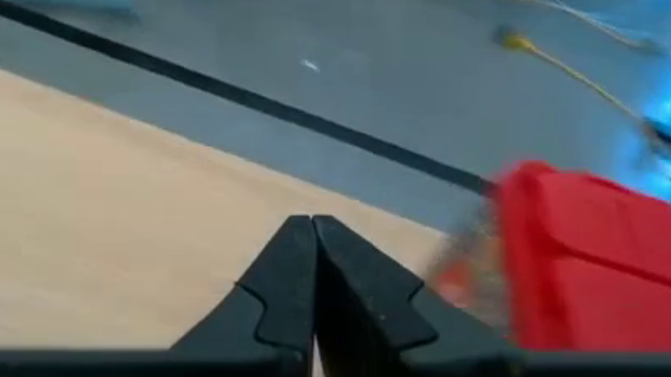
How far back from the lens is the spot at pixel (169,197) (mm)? 179 mm
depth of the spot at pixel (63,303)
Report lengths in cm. 15 cm
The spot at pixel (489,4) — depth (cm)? 260 cm
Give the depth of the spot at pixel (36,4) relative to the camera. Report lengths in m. 1.54 m
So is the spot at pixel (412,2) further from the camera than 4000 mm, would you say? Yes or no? no
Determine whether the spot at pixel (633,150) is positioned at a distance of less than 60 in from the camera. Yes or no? no
